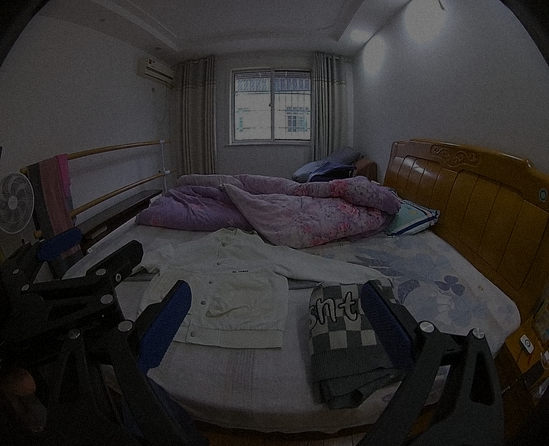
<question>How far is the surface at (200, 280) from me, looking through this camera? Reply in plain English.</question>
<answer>I'd say 73.6 cm.</answer>
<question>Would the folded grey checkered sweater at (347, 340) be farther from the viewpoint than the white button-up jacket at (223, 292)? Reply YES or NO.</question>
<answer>NO</answer>
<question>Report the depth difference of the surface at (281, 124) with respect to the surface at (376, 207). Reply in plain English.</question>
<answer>It's 222.7 cm farther away.</answer>
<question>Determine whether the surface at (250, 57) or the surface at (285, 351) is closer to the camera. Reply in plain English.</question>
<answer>That would be the surface at (285, 351).</answer>
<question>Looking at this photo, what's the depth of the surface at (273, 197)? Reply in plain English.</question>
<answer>Depth: 126.2 cm.</answer>
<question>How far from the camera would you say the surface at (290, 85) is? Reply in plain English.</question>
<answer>The surface at (290, 85) sits about 305.1 cm away.</answer>
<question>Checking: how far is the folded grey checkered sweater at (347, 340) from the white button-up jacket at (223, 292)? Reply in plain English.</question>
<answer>That's roughly 43.6 cm.</answer>
